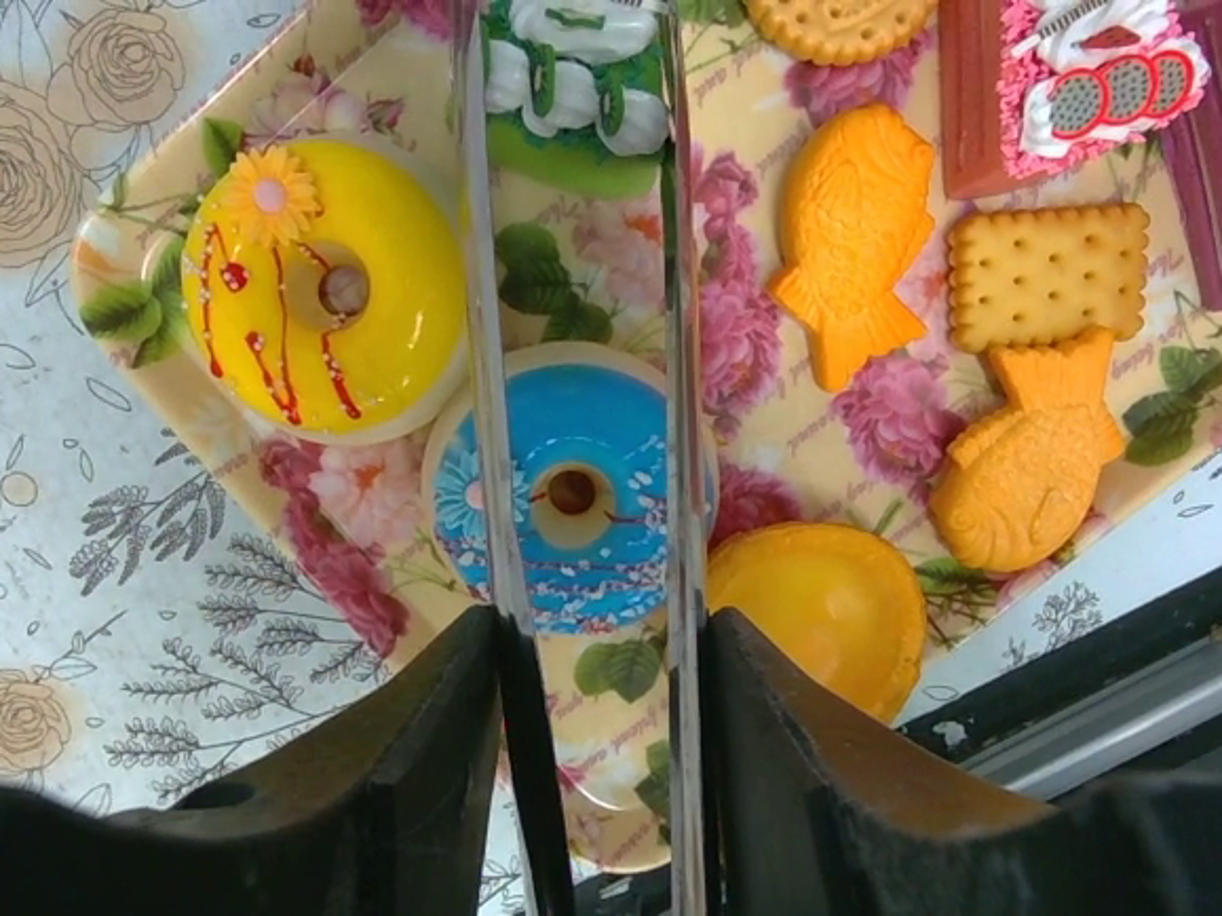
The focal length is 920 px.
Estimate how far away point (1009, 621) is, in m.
0.248
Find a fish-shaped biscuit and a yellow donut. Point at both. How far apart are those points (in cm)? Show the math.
Fish-shaped biscuit: pixel (853, 222), depth ≈ 20.4 cm
Yellow donut: pixel (313, 210), depth ≈ 18.8 cm
Difference in the image plane ≈ 11.6 cm
Depth difference = 20.4 - 18.8 = 1.6 cm
Distance = √(difference in the image plane² + depth difference²) = √(11.6² + 1.6²) = 11.7 cm
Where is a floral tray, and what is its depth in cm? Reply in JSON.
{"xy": [828, 459], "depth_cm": 23.3}
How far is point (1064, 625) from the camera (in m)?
0.249
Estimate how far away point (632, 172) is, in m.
0.194
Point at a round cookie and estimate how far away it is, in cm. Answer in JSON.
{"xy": [815, 579], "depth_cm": 20.8}
